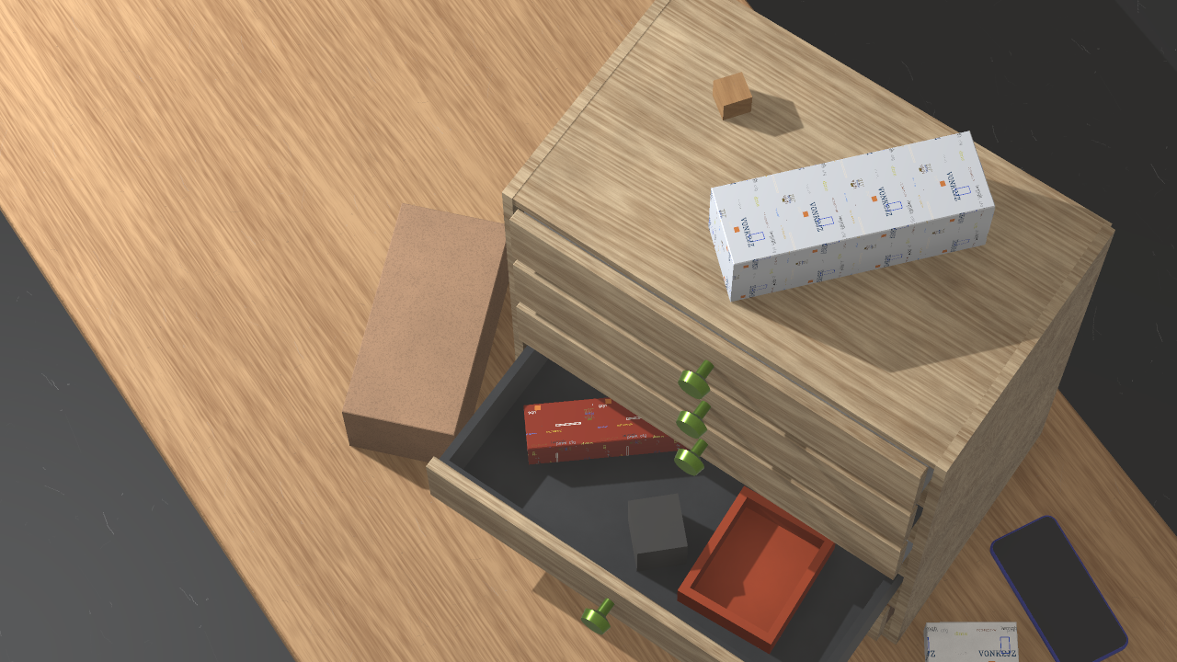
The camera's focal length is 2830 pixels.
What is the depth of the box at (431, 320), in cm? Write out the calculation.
Actual size ≈ 23.8 cm
Opposite edges: (396, 455), (460, 215)
Size in the image = √((460 − 396)² + (455 − 215)²) = 248 px
Depth = focal length × actual size / size in the image = 2830 × 23.8 / 248 = 271.6 cm
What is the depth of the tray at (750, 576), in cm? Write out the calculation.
Actual size ≈ 12.1 cm
Opposite edges: (721, 625), (790, 514)
Size in the image = √((790 − 721)² + (625 − 514)²) = 131 px
Depth = focal length × actual size / size in the image = 2830 × 12.1 / 131 = 261.4 cm
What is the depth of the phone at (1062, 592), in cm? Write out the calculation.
Actual size ≈ 7.0 cm
Opposite edges: (1027, 613), (1090, 576)
Size in the image = √((1090 − 1027)² + (613 − 576)²) = 73 px
Depth = focal length × actual size / size in the image = 2830 × 7.0 / 73 = 271.4 cm
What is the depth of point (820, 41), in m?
3.884
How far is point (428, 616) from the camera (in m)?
2.644
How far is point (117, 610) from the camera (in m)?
3.559
